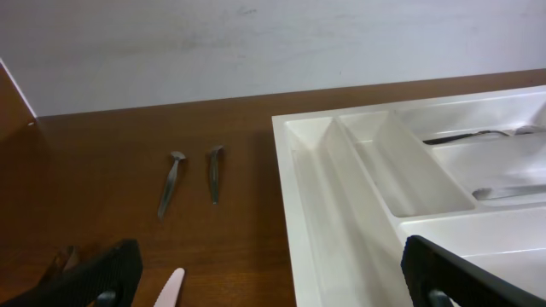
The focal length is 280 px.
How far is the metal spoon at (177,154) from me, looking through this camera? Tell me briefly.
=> From where the picture was taken, the metal spoon at (177,154) is about 43.7 centimeters away.
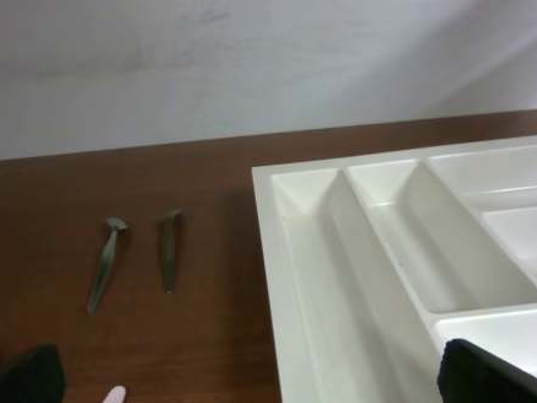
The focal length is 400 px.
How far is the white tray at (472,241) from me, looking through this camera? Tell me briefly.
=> From where the picture was taken, the white tray at (472,241) is about 32.2 centimeters away.
